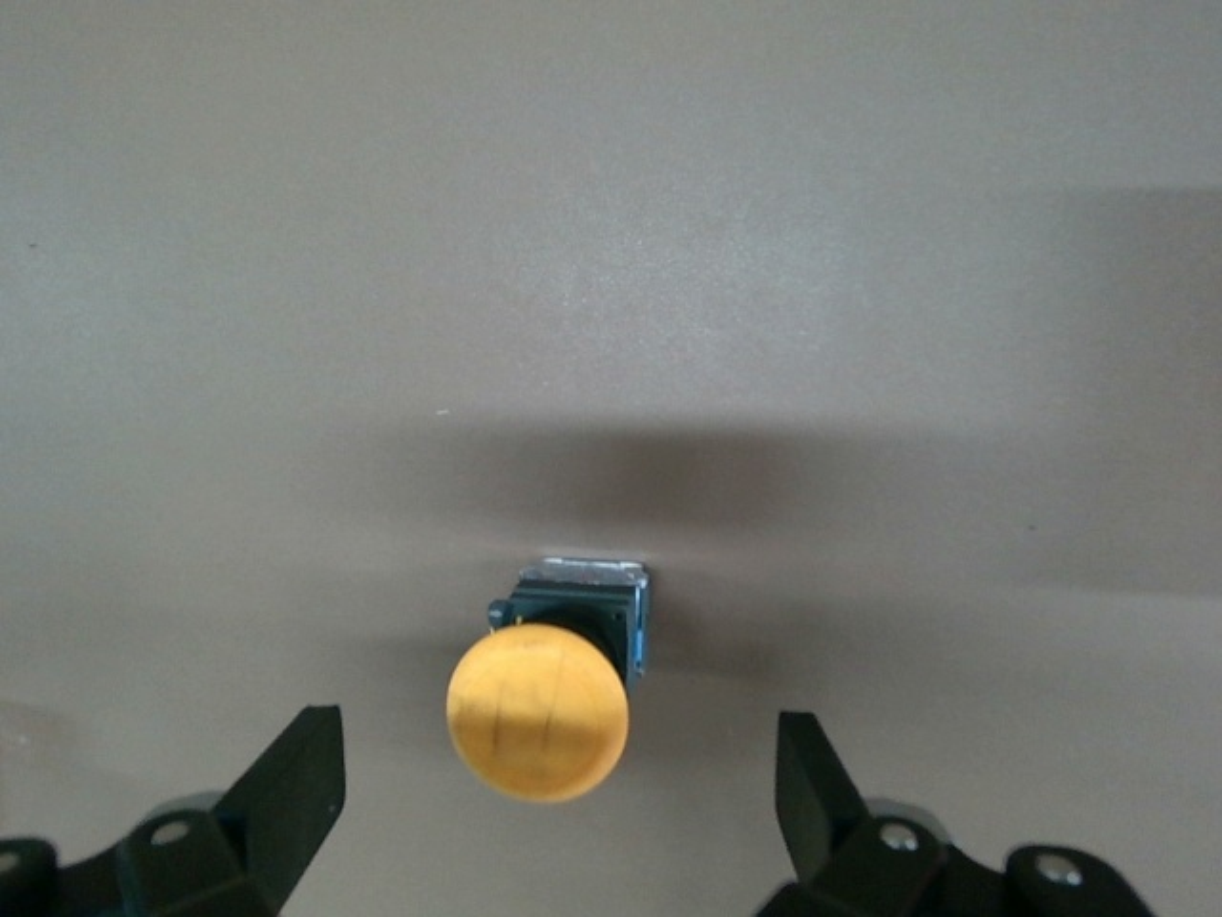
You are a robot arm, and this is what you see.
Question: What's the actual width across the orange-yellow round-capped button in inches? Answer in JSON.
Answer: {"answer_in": 1.5}

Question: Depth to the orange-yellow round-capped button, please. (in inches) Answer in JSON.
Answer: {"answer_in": 6.0}

